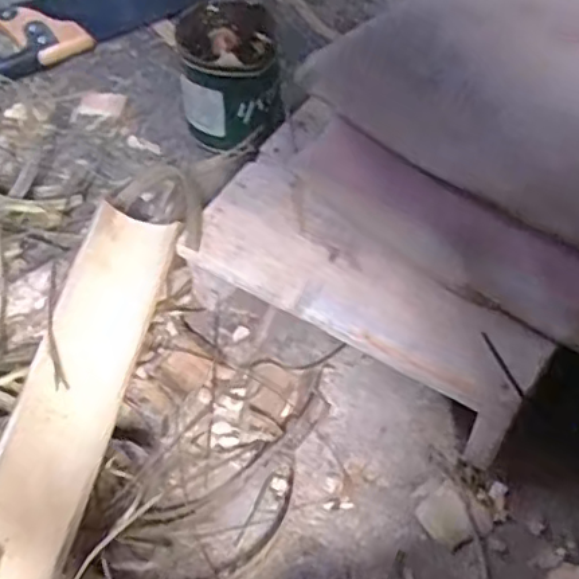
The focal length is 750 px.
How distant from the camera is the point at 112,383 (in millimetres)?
568

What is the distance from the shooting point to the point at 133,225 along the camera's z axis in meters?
0.600

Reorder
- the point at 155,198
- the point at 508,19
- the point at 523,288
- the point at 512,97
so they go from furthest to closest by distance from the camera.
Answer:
1. the point at 155,198
2. the point at 508,19
3. the point at 512,97
4. the point at 523,288

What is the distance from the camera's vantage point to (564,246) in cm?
50.1

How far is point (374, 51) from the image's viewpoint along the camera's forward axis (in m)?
0.588

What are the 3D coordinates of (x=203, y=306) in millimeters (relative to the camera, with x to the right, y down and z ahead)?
(-73, 15, 637)

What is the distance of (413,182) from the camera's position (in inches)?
20.84

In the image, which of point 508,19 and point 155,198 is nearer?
point 508,19

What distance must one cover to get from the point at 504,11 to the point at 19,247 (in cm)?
47.7

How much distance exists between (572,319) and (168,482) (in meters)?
0.310

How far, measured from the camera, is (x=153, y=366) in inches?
24.07

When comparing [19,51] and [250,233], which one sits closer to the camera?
[250,233]

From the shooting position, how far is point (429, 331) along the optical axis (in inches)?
20.50

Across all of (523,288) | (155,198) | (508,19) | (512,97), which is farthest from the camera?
(155,198)

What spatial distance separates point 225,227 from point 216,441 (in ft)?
0.544

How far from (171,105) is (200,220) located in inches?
9.39

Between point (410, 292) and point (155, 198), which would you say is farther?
point (155, 198)

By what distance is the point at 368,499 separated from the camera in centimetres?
55.8

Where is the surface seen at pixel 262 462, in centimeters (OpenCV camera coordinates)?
(-2.0, 13.0, 56.6)

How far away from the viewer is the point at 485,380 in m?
0.502

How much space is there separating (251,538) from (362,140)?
0.977 ft

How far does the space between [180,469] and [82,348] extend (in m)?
0.117

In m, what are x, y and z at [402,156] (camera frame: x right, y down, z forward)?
(0.080, -0.095, 0.536)
